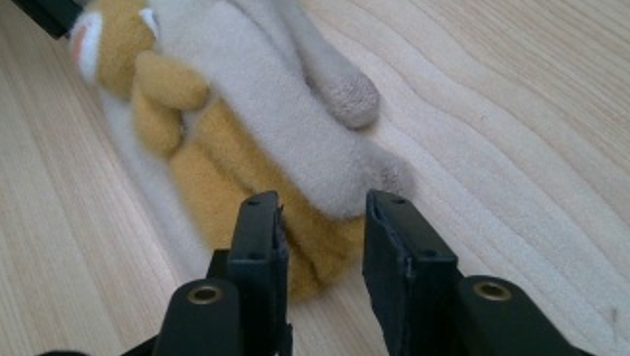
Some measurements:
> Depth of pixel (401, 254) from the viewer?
~7.7 centimeters
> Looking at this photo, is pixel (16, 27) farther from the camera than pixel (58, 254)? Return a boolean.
True
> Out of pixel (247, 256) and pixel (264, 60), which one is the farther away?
Pixel (264, 60)
